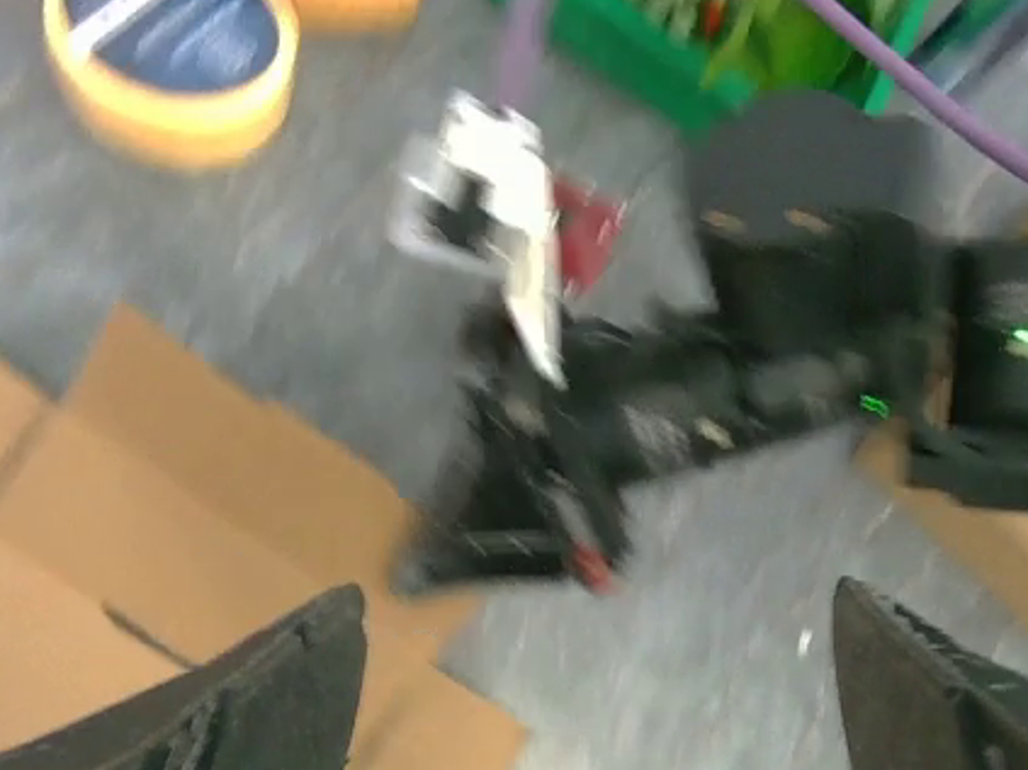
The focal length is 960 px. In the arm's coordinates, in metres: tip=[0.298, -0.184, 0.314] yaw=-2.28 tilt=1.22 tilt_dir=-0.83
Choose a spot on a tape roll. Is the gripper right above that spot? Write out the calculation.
Tape roll: at (168, 18)
Going straight down, the gripper lands at: (374, 738)
Gap right in the picture ≈ -0.123 m
Gap up in the picture ≈ 0.312 m
Picture right, in the arm's axes = (cos(yaw), sin(yaw)) = (cos(-2.28), sin(-2.28)) = (-0.651, -0.759)
Picture up, in the arm's axes = (-sin(yaw), cos(yaw)) = (0.759, -0.651)
Move = gap right × picture right + gap up × picture up = -0.123 × (-0.651, -0.759) + 0.312 × (0.759, -0.651) = (0.317, -0.110) m
Goal = tip + move = (0.298, -0.184) + (0.317, -0.110) = (0.615, -0.294) m
Length of the move = √(0.317² + (-0.110)²) = 0.336 m
Lined up (within 0.02 m)? 0.336 ≥ 0.02, so no
